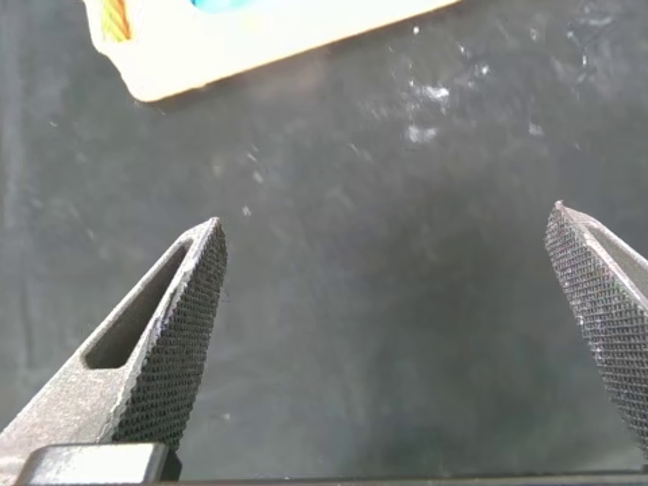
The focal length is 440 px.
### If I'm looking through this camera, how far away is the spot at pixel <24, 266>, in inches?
16.2

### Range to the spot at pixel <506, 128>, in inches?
15.9

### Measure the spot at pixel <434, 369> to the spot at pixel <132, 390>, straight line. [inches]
11.2

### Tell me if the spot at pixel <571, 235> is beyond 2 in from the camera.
Yes.

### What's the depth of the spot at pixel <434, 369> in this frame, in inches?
12.8

